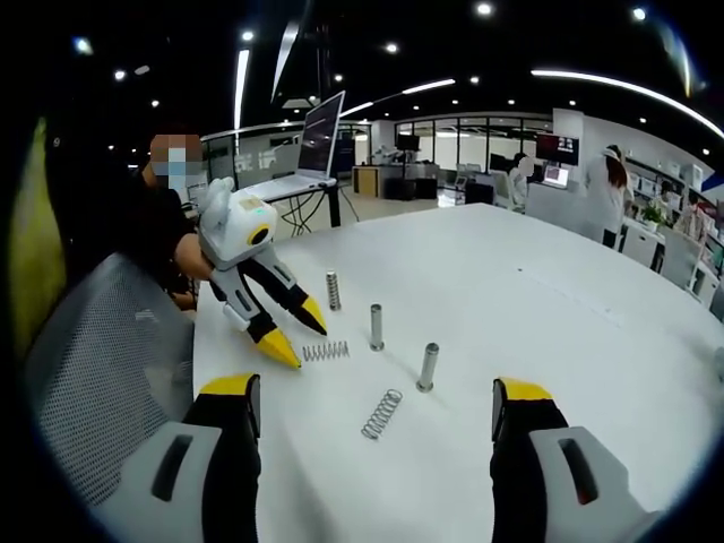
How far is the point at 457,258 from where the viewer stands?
49.3 cm

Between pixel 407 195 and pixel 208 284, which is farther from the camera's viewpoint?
pixel 407 195

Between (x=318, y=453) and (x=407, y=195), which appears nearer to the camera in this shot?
(x=318, y=453)

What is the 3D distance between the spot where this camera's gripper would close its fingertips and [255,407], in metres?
0.069

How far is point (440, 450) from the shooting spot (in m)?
0.156

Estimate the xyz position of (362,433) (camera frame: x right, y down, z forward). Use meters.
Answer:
(-0.008, 0.137, 0.177)

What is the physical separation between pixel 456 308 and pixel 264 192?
54.0 cm

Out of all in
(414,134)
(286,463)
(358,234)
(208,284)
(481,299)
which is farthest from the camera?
(414,134)

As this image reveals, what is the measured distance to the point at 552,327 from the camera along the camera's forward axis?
0.276 m

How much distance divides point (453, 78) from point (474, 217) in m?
4.235

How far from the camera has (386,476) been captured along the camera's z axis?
0.139m

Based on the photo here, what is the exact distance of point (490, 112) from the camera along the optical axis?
4.222 meters

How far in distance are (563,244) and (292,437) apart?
0.833 metres

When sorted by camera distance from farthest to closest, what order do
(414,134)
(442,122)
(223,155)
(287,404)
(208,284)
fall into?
(414,134), (442,122), (223,155), (208,284), (287,404)

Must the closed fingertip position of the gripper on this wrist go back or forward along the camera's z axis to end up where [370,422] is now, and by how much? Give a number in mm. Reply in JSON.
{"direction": "forward", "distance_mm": 62}

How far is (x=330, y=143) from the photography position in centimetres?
51.8

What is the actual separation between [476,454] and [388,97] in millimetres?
5772

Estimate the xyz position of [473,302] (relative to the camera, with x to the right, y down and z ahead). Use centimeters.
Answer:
(15.7, 4.1, 34.7)

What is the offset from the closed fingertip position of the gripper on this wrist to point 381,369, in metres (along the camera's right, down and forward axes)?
(0.006, 0.038, 0.119)

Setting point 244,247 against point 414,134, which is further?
point 414,134

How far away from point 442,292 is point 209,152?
614.4 cm

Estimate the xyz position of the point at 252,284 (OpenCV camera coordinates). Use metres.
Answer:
(-0.227, 0.016, 0.418)

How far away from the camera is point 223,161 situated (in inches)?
172.01

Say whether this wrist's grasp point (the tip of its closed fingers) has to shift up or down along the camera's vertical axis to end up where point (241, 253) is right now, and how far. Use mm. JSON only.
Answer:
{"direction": "up", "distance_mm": 84}

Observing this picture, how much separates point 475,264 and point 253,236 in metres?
0.417

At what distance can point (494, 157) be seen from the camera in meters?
3.970

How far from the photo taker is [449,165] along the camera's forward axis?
5.417m
